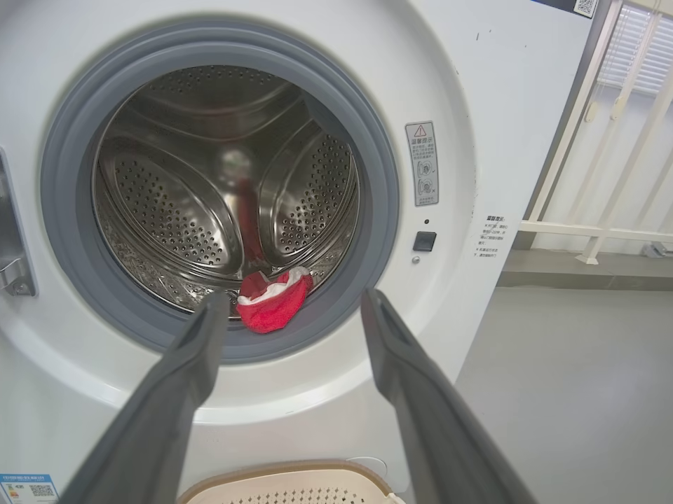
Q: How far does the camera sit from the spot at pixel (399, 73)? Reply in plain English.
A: It's roughly 29 cm from the lens.
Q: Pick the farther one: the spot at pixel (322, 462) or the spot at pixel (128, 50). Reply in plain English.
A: I'd go with the spot at pixel (322, 462).
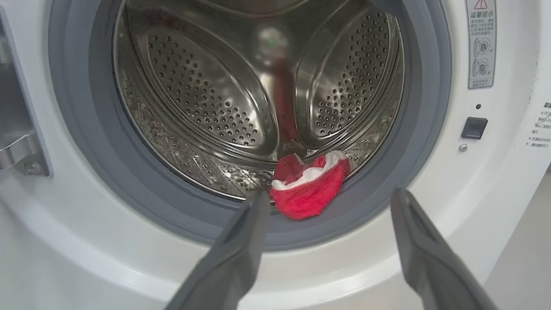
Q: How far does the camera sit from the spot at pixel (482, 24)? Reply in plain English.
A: It's roughly 23 cm from the lens.
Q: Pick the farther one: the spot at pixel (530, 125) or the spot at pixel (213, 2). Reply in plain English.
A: I'd go with the spot at pixel (213, 2).
